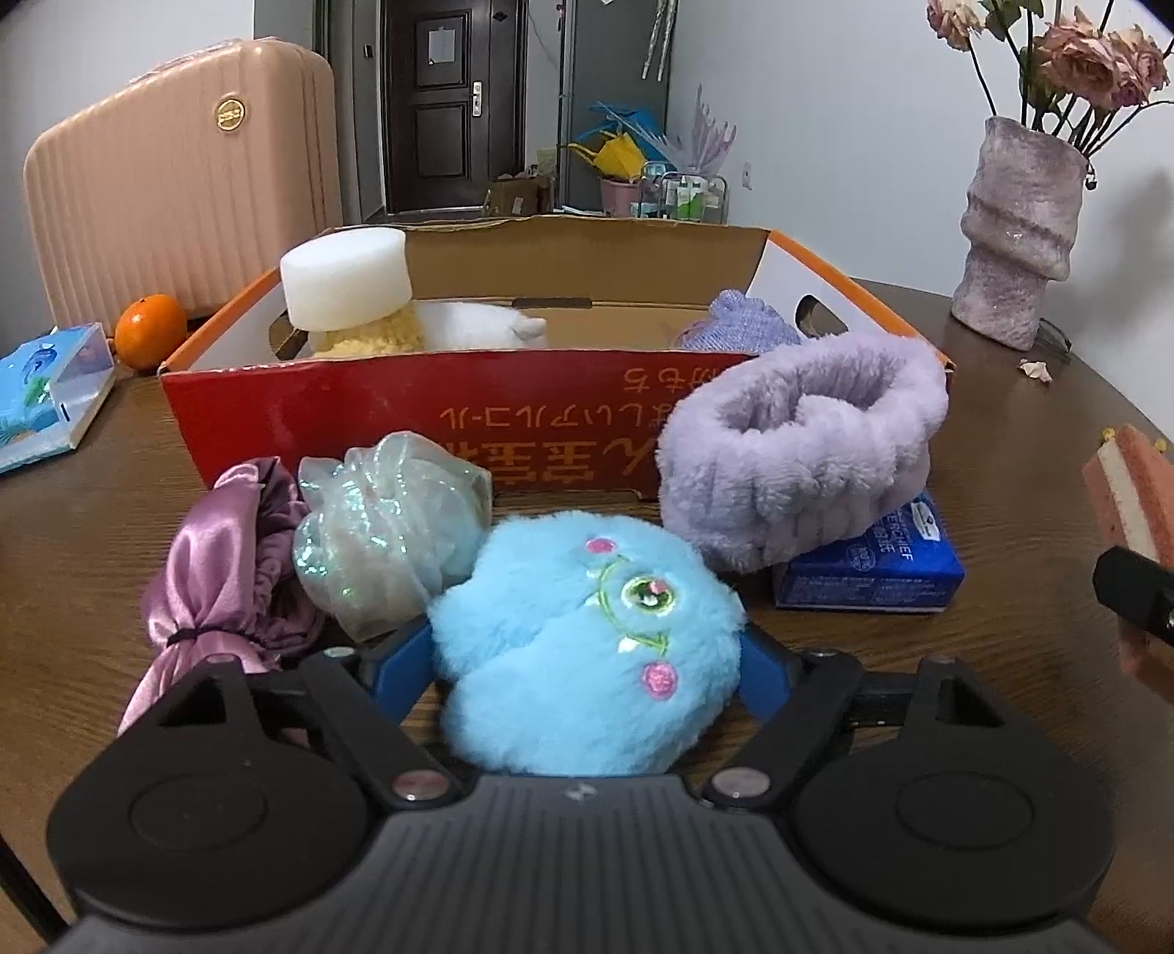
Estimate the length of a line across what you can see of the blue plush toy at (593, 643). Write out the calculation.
Physical size ≈ 7.5 cm
Edge pixels: (434, 643), (738, 643)
Apparent size = 738 − 434 = 304 px
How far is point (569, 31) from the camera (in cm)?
199.7
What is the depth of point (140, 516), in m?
0.199
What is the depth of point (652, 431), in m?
0.196
